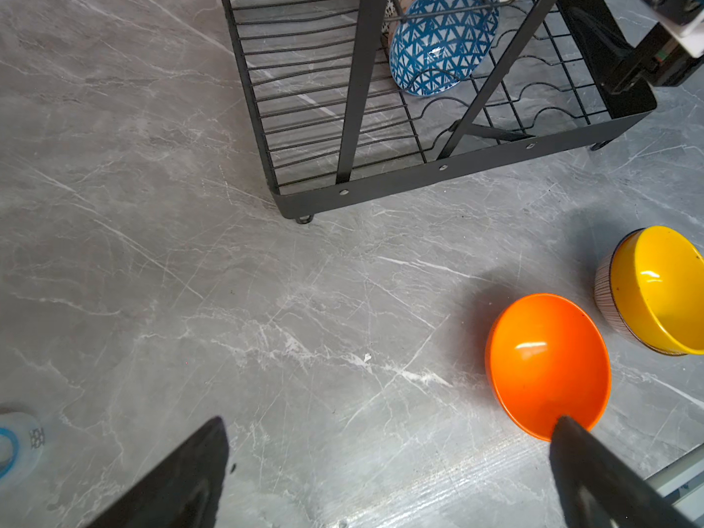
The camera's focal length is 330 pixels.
In this image, the depth of the orange bowl at (546, 362) is roughly 12.6 inches.
Relative to the jaws, the side-to-side position of the orange bowl at (546, 362) is 5.8 inches right.
